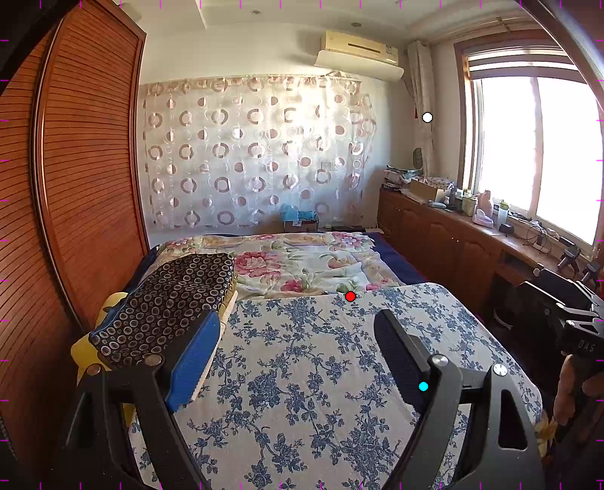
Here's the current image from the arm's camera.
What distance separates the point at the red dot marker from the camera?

0.50 m

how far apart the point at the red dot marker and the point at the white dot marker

2.05 m

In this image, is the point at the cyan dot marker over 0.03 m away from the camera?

Yes

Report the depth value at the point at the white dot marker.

1.62 m

